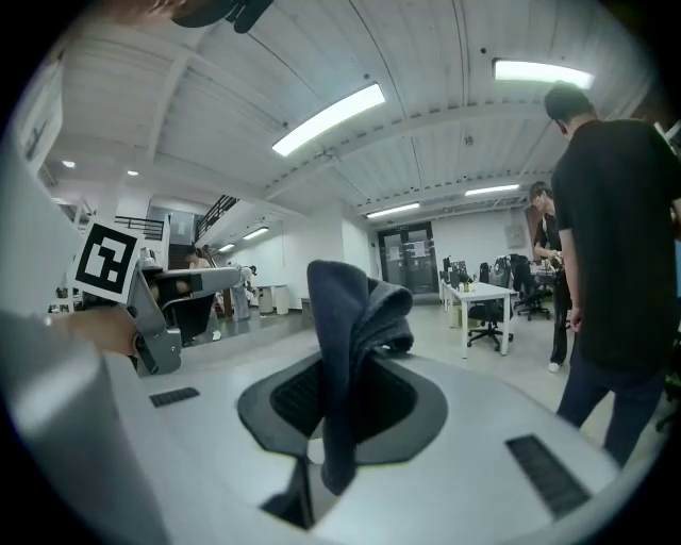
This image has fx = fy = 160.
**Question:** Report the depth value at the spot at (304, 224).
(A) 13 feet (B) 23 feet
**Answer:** A

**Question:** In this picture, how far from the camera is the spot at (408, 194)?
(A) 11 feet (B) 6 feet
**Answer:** A

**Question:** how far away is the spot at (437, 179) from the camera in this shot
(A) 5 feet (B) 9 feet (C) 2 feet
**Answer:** B

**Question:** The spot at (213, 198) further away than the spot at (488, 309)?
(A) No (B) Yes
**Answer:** B

